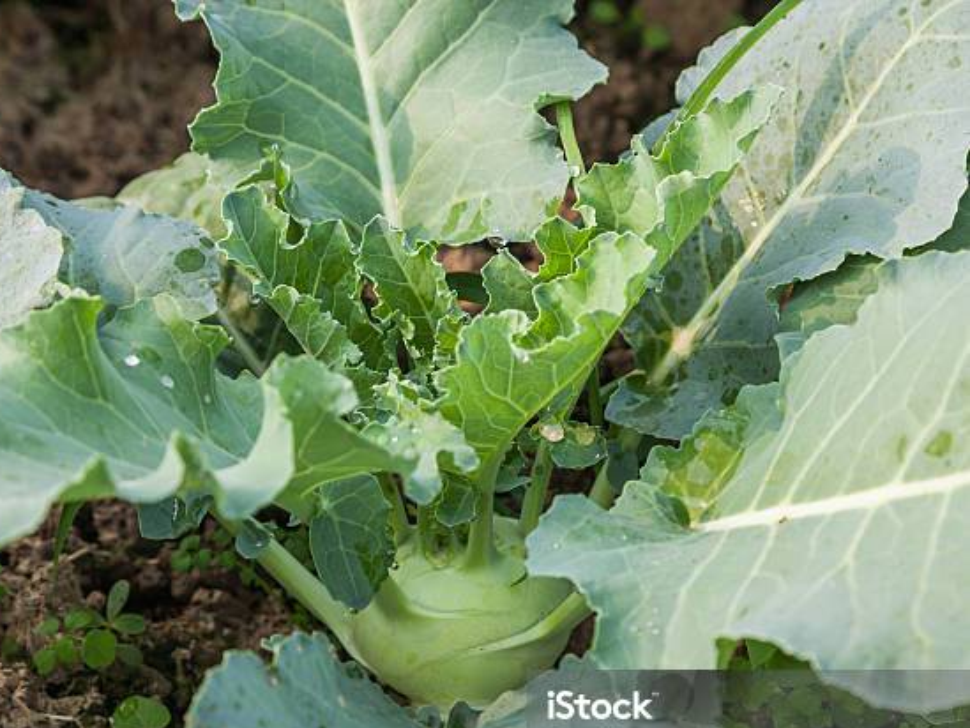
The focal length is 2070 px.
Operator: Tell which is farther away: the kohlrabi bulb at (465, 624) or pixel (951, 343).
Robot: kohlrabi bulb at (465, 624)
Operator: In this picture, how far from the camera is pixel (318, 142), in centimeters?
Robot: 77.2
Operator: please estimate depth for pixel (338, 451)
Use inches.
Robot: 24.1
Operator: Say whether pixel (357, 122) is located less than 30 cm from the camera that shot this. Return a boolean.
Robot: False
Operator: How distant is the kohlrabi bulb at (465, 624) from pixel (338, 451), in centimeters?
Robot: 11.1
